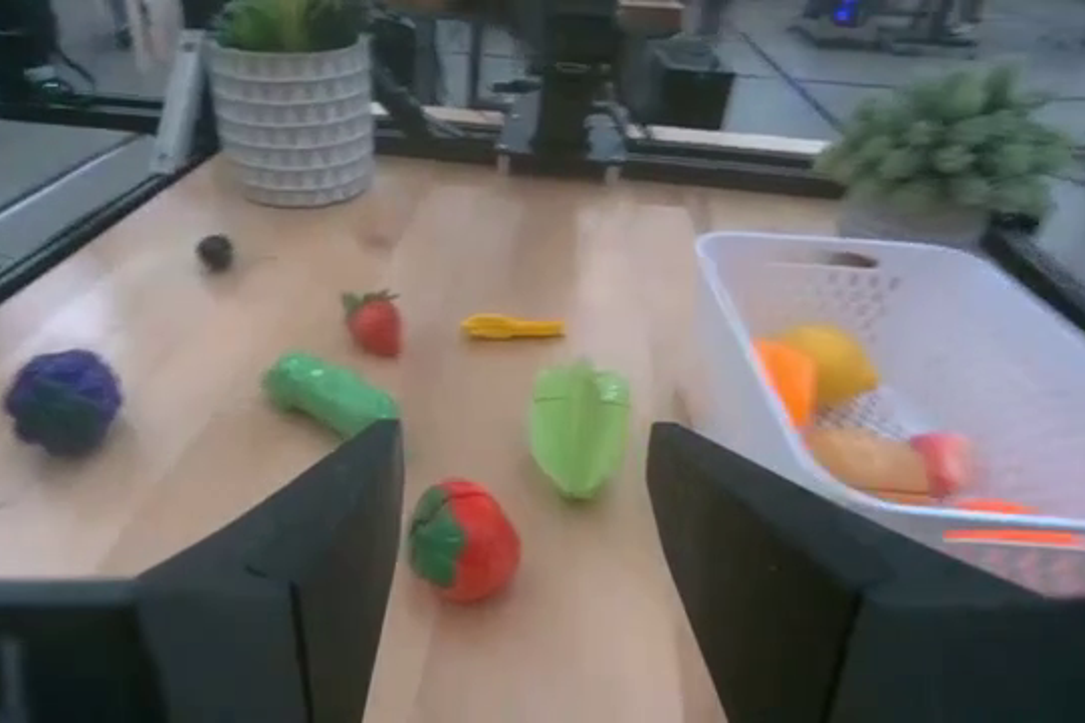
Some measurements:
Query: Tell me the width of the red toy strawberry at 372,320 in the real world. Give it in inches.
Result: about 1.2in
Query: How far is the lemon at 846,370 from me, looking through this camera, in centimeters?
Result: about 33.7cm
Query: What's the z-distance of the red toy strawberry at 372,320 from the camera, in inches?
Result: about 15.1in
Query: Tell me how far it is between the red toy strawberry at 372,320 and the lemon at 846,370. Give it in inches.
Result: about 10.2in
